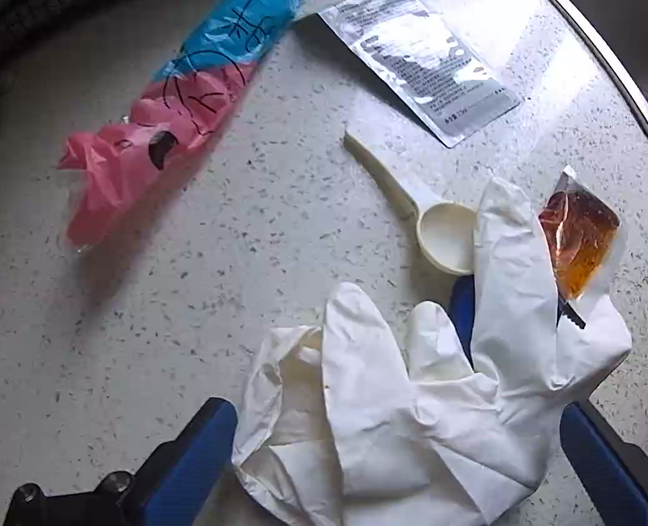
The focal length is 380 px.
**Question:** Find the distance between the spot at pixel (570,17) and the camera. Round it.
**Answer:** about 19 cm

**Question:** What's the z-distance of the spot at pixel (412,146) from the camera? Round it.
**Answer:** about 15 cm

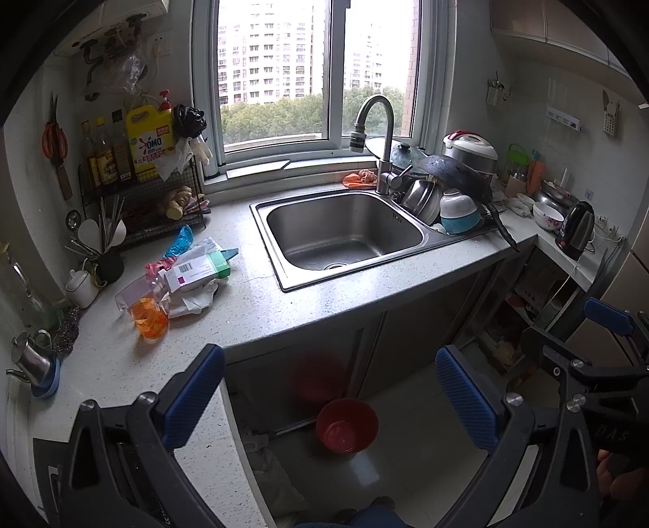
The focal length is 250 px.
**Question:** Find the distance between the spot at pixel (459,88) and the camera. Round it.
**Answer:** about 80 cm

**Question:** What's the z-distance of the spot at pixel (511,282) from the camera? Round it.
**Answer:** about 92 cm

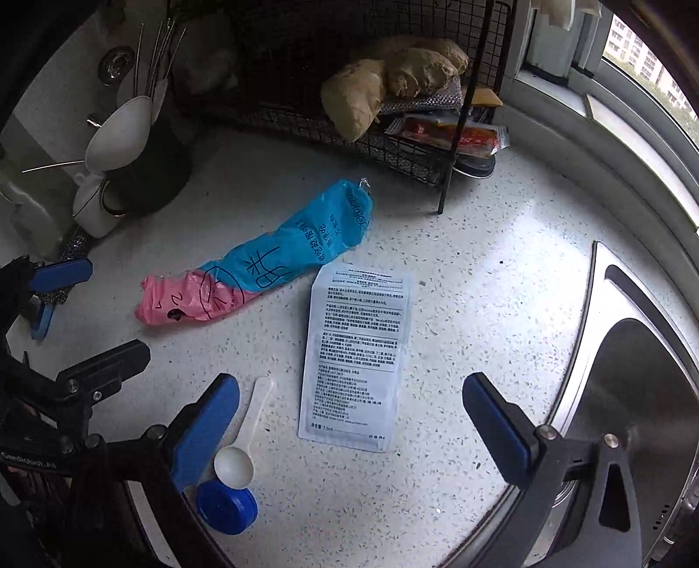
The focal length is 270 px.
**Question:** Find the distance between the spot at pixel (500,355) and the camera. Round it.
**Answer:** about 16 cm

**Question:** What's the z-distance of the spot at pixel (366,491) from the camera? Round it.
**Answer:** about 14 cm

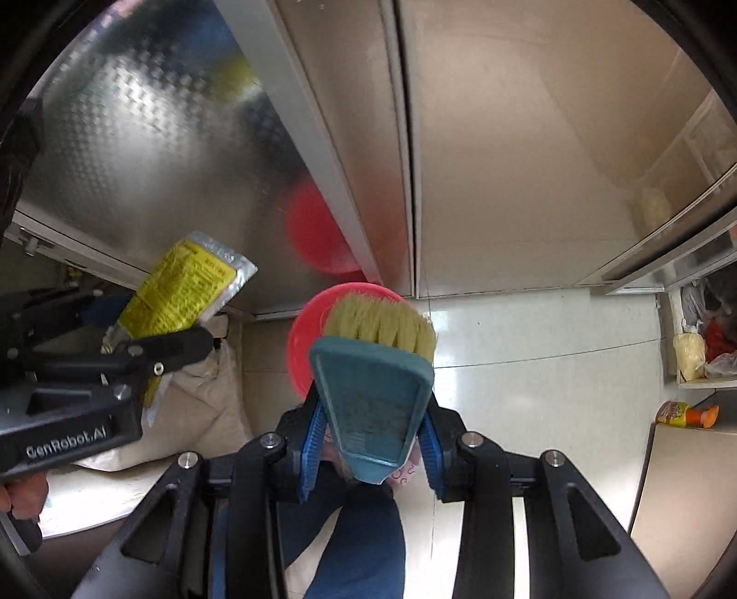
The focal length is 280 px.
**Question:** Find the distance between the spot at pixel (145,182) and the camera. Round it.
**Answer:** about 15 cm

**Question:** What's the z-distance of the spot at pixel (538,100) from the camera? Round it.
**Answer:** about 11 cm

